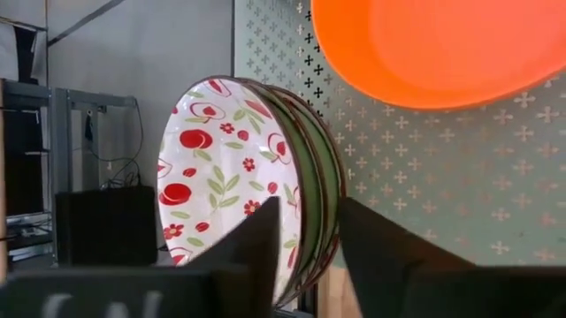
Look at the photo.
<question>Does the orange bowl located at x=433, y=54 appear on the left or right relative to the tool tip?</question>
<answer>right</answer>
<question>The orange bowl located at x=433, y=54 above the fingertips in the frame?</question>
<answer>yes</answer>
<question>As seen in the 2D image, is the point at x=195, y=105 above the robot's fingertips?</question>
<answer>yes</answer>
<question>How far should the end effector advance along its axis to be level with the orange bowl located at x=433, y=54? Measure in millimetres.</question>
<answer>approximately 62 mm</answer>
